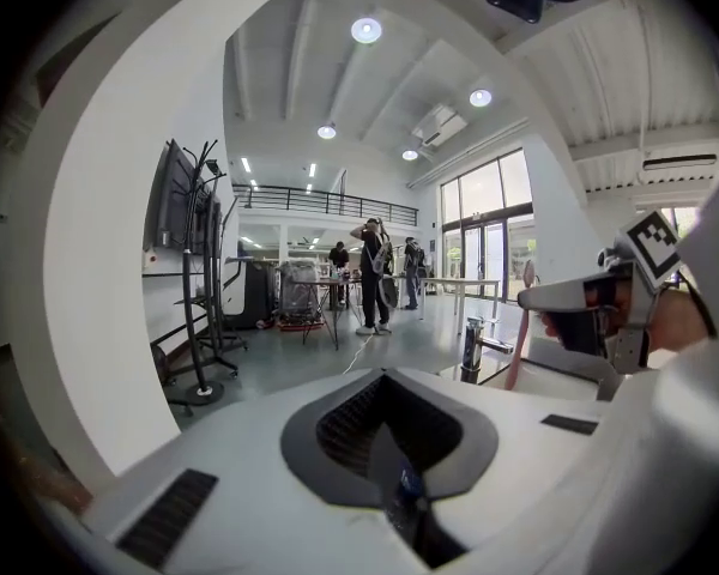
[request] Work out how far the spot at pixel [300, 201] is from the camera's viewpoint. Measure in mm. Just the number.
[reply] 4387
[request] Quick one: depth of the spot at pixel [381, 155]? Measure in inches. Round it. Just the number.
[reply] 178
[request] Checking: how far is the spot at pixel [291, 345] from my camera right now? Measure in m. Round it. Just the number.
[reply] 1.80
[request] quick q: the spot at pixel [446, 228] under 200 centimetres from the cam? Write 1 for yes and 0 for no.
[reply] 0
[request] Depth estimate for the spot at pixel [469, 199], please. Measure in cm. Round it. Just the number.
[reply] 416
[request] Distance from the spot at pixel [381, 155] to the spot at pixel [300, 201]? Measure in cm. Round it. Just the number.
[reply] 273
